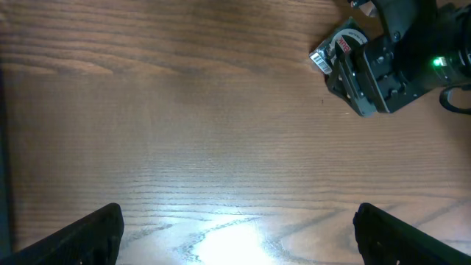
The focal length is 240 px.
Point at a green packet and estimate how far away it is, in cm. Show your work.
Pixel: (349, 37)
Edge pixels: (316, 65), (360, 28)
Apparent size = sqrt((360 - 316)**2 + (65 - 28)**2) = 57 px
True size ~ 6.8 cm
Depth = focal length * true size / apparent size = 240 * 6.8 / 57 = 28.6 cm
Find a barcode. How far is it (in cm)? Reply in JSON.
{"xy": [316, 57], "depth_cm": 29.5}
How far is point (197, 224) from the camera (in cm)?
29.5
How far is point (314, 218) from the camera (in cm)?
31.4
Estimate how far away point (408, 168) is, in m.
0.33
